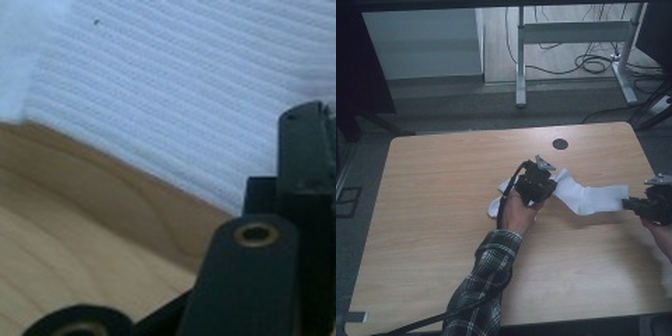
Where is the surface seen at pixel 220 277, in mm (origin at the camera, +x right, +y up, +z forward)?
(6, -13, 64)

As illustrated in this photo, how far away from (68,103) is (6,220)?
0.085 metres

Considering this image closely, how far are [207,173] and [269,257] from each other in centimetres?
3.8

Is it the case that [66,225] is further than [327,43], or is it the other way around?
[66,225]

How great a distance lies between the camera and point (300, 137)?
0.285ft

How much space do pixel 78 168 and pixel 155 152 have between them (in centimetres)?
9.1

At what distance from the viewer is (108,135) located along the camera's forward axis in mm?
114

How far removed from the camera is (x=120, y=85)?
120 millimetres

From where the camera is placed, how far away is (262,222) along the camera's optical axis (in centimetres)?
7.3

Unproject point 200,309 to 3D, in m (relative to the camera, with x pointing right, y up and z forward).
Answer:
(0.004, -0.015, 0.059)

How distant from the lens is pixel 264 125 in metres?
0.103

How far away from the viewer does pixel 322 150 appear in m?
0.083

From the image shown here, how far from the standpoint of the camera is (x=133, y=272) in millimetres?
174

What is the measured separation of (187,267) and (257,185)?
0.088 meters

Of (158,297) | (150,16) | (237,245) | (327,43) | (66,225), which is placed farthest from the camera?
(66,225)

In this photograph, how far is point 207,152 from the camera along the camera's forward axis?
104mm

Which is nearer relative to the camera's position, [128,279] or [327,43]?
[327,43]

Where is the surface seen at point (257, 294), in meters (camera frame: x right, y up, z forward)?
(0.010, -0.014, 0.060)

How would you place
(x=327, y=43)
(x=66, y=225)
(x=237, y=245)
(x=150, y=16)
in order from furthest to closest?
(x=66, y=225)
(x=150, y=16)
(x=327, y=43)
(x=237, y=245)

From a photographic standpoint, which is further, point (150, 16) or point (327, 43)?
point (150, 16)

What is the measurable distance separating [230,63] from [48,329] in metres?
0.069

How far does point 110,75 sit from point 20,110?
21 millimetres

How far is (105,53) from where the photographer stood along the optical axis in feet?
0.416
